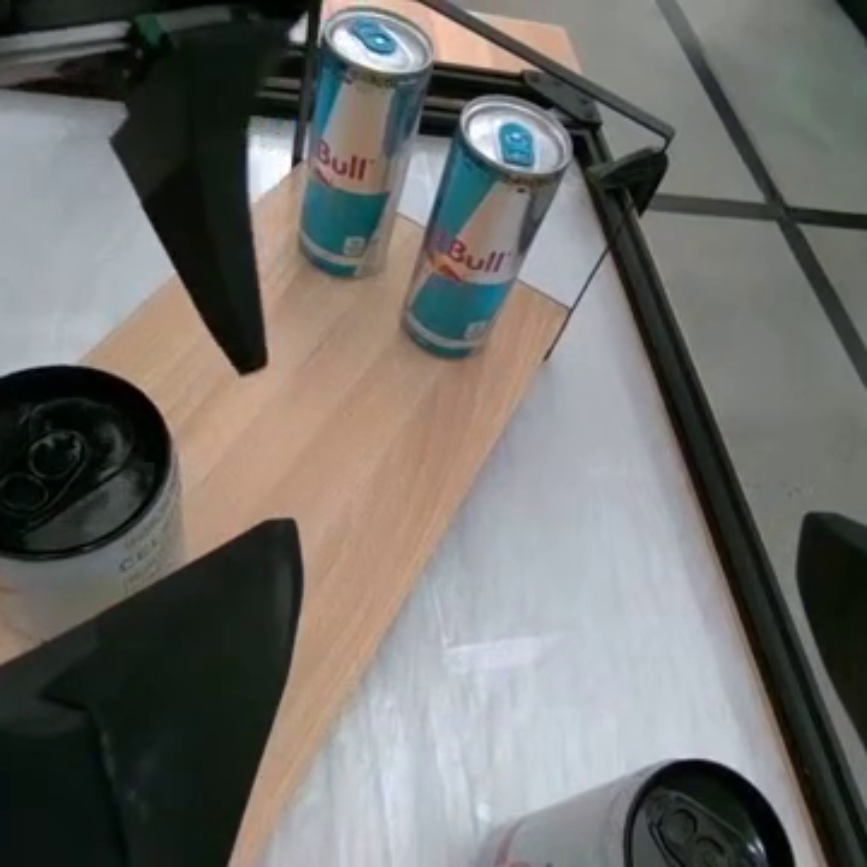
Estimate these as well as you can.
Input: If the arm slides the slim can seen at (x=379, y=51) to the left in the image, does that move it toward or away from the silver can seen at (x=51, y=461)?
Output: Toward.
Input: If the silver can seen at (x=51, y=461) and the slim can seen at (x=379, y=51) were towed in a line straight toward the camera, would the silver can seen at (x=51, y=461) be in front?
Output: Yes.
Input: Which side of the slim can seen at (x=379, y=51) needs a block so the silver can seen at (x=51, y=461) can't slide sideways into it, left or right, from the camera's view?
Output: Left.
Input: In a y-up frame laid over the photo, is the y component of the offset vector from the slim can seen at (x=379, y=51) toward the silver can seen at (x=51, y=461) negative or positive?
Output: Negative.
